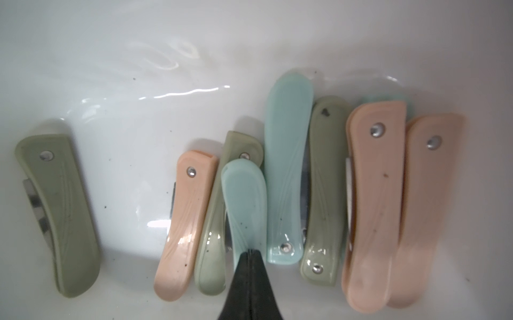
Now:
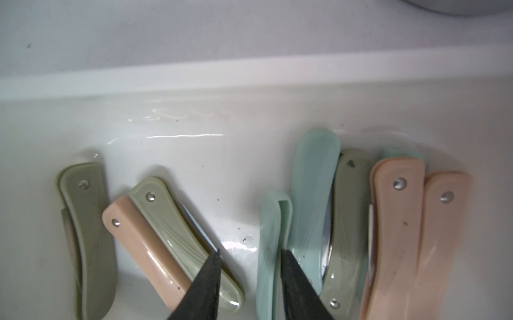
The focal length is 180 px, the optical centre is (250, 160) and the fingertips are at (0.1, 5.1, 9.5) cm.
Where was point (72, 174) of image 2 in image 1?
[29, 144]
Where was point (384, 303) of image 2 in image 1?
[365, 265]
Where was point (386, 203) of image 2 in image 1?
[362, 154]
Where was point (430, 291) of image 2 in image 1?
[416, 249]
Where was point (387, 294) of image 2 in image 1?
[368, 255]
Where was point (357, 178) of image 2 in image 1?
[333, 128]
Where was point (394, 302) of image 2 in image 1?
[377, 263]
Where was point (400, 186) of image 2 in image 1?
[378, 133]
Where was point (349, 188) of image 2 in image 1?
[325, 141]
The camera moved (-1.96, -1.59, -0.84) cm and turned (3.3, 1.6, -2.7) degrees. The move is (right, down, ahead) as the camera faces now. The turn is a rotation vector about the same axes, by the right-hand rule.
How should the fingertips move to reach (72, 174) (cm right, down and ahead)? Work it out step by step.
Match in image 1: (29, 144)
Lens distortion: small
Without the rotation = (29, 144) rotated by (-3.3, -1.6, 2.7) degrees = (18, 143)
Disparity in x = 18 - 72 = -54 px
Pixels from centre = 18 - 250 = -232 px
Depth = (focal length * move right - pixels from centre * move ahead) / disparity = (180 * (-1.96) - (-232) * (-0.84)) / (-54) = (-352.8 - 194.88) / (-54) = -547.68 / (-54) = 10.1 cm
Right of the camera = (x - centre x) * depth / focal length = (72 - 250) * 10.1 / 180 = -10.0 cm
Down from the camera = (y - centre y) * depth / focal length = (174 - 160) * 10.1 / 180 = 0.8 cm
From the fingertips = (right, down, depth) - fingertips = (-10.0, 0.8, 10.1) - (0.1, 5.1, 9.5) = (-10.1, -4.3, 0.6) cm
Would closing now pinch that exact spot? no
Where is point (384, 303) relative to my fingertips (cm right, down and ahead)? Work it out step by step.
Match in image 1: (365, 265)
Lens distortion: small
Without the rotation = (365, 265) rotated by (-3.3, -1.6, 2.7) degrees = (357, 283)
Disparity in x = 357 - 384 = -27 px
Pixels from centre = 357 - 250 = 107 px
Depth = (focal length * move right - pixels from centre * move ahead) / disparity = (180 * (-1.96) - 107 * (-0.84)) / (-27) = (-352.8 - (-89.88)) / (-27) = -262.92 / (-27) = 9.7 cm
Right of the camera: about 7.3 cm
Down from the camera: about 7.3 cm
From the fingertips = (right, down, depth) - fingertips = (7.3, 7.3, 9.7) - (0.1, 5.1, 9.5) = (7.2, 2.2, 0.2) cm
Would closing now pinch that exact spot? no
